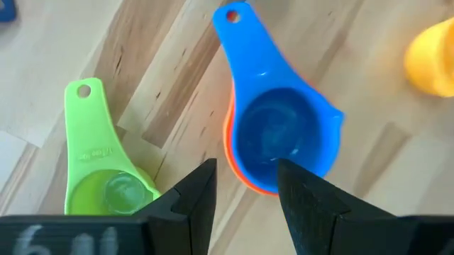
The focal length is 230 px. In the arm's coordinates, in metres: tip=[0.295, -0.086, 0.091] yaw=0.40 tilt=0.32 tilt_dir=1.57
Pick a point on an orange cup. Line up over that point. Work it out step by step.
Orange cup: pixel (235, 168)
Where the gripper would land: (235, 154)
Error right in the picture: about 0.000 m
Error up in the picture: about -0.011 m
Picture right, in the arm's axes = (cos(yaw), sin(yaw)) = (cos(0.40), sin(0.40)) = (0.921, 0.389)
Picture up, in the arm's axes = (-sin(yaw), cos(yaw)) = (-0.389, 0.921)
Move = error right * picture right + error up * picture up = 0.000 * (0.921, 0.389) + (-0.011) * (-0.389, 0.921) = (0.004, -0.010) m
New position = tip + move = (0.295, -0.086) + (0.004, -0.010) = (0.299, -0.096) m
Length of the move = sqrt(0.004^2 + (-0.010)^2) = 0.011 m
Lined up to begin with (within 0.02 m)? 0.011 < 0.02, so yes
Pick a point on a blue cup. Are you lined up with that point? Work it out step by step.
Blue cup: pixel (279, 134)
Where the gripper would land: (235, 154)
Error right in the picture: about 0.042 m
Error up in the picture: about 0.009 m
Picture right, in the arm's axes = (cos(yaw), sin(yaw)) = (cos(0.40), sin(0.40)) = (0.921, 0.389)
Picture up, in the arm's axes = (-sin(yaw), cos(yaw)) = (-0.389, 0.921)
Move = error right * picture right + error up * picture up = 0.042 * (0.921, 0.389) + 0.009 * (-0.389, 0.921) = (0.035, 0.025) m
New position = tip + move = (0.295, -0.086) + (0.035, 0.025) = (0.330, -0.061) m
Length of the move = sqrt(0.035^2 + 0.025^2) = 0.043 m
Lined up (within 0.02 m)? 0.043 >= 0.02, so no
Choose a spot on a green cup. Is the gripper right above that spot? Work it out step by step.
Green cup: pixel (99, 180)
Where the gripper would land: (235, 154)
Error right in the picture: about -0.104 m
Error up in the picture: about -0.025 m
Picture right, in the arm's axes = (cos(yaw), sin(yaw)) = (cos(0.40), sin(0.40)) = (0.921, 0.389)
Picture up, in the arm's axes = (-sin(yaw), cos(yaw)) = (-0.389, 0.921)
Move = error right * picture right + error up * picture up = -0.104 * (0.921, 0.389) + (-0.025) * (-0.389, 0.921) = (-0.086, -0.063) m
New position = tip + move = (0.295, -0.086) + (-0.086, -0.063) = (0.209, -0.149) m
Length of the move = sqrt((-0.086)^2 + (-0.063)^2) = 0.107 m
Lined up (within 0.02 m)? 0.107 >= 0.02, so no
